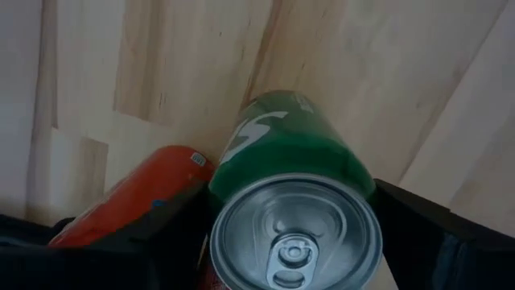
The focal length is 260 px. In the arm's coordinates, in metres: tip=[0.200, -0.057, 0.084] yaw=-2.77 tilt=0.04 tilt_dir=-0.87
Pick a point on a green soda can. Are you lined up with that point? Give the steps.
Green soda can: at (295, 241)
Where the gripper would land: (283, 192)
Error right in the image ≈ 0.002 m
Error up in the image ≈ 0.000 m
Image right, in the arm's axes = (cos(yaw), sin(yaw)) = (cos(-2.77), sin(-2.77)) = (-0.932, -0.363)
Image up, in the arm's axes = (-sin(yaw), cos(yaw)) = (0.363, -0.932)
Move = error right * image right + error up * image up = 0.002 * (-0.932, -0.363) + 0.000 * (0.363, -0.932) = (-0.002, -0.001) m
Goal = tip + move = (0.200, -0.057) + (-0.002, -0.001) = (0.198, -0.058) m
Distance to move = sqrt((-0.002)^2 + (-0.001)^2) = 0.002 m
Lined up (within 0.02 m)? 0.002 < 0.02, so yes
